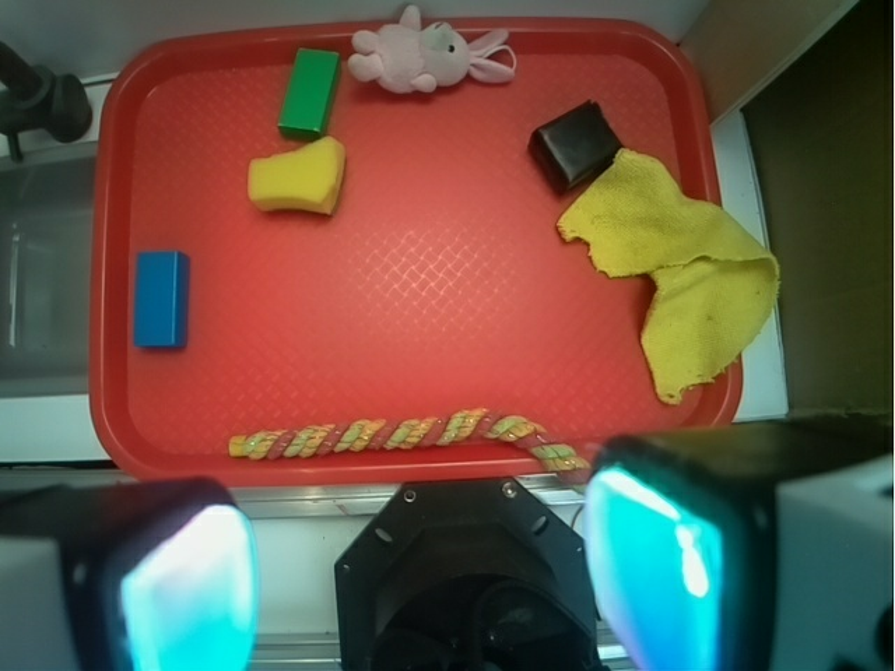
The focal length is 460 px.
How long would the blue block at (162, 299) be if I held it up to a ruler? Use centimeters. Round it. about 6 centimeters
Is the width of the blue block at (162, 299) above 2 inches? nope
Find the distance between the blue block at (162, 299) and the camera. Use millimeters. about 292 millimeters
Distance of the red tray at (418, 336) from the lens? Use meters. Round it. about 0.31 meters
